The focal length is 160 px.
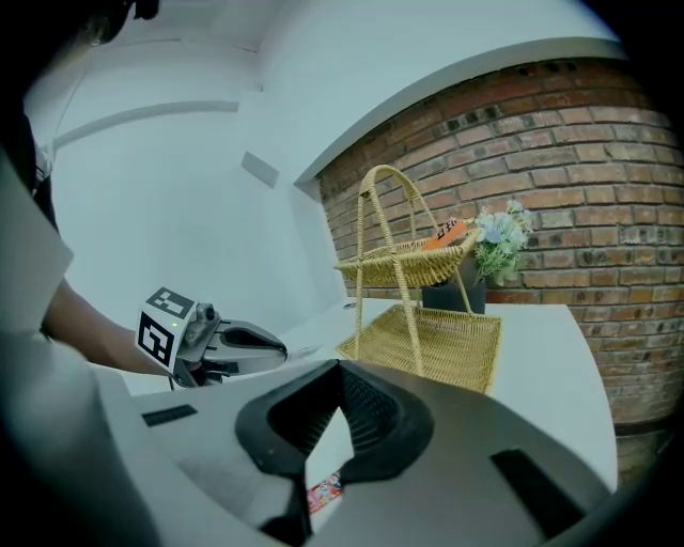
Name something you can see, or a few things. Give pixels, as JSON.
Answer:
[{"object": "stick packet", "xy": [324, 493]}]

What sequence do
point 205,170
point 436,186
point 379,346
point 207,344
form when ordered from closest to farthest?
point 207,344
point 379,346
point 436,186
point 205,170

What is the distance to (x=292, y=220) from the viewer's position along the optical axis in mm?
810

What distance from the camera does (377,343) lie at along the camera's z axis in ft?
1.100

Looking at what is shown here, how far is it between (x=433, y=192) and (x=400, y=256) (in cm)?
49.2

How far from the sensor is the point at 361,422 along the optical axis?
7.7 centimetres

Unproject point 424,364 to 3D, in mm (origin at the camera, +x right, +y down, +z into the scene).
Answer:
(144, 150, 245)

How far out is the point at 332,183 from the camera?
785mm

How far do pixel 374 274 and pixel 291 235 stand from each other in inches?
28.56

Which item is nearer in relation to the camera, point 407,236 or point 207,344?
point 207,344

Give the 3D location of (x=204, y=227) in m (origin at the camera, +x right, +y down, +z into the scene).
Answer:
(-0.662, -0.249, 0.621)

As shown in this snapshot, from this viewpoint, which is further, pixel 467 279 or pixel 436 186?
pixel 436 186

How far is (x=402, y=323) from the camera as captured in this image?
1.264ft

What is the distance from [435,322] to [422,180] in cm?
48.4

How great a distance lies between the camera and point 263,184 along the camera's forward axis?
76.9cm

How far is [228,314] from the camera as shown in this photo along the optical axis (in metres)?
0.676

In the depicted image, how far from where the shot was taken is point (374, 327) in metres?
0.362

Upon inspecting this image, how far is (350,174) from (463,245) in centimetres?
74.4
